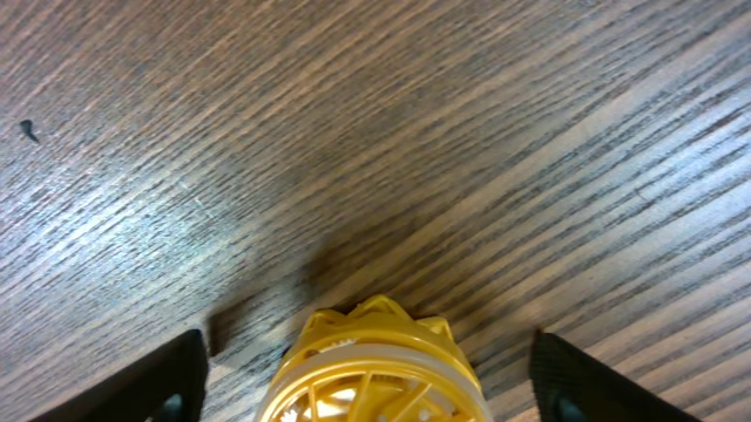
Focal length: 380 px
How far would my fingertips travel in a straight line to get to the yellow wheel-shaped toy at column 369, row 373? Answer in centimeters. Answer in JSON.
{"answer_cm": 2.3}
